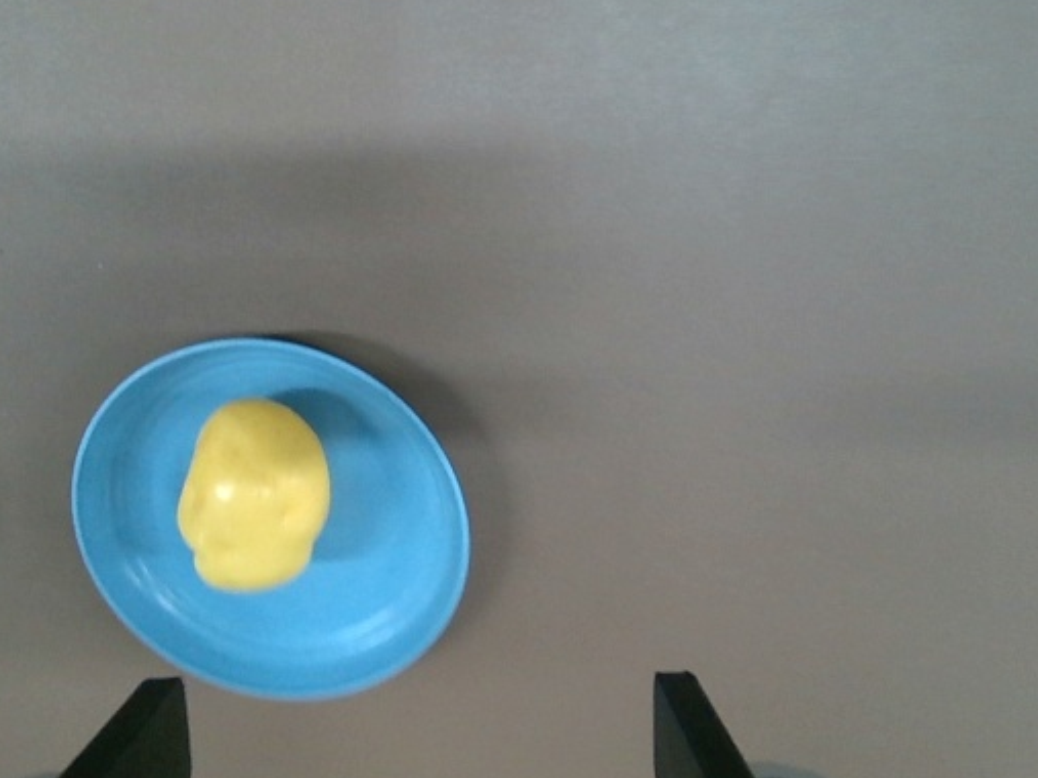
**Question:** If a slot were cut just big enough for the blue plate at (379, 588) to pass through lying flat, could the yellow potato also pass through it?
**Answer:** yes

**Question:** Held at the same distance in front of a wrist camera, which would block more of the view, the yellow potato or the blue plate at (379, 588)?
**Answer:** the blue plate

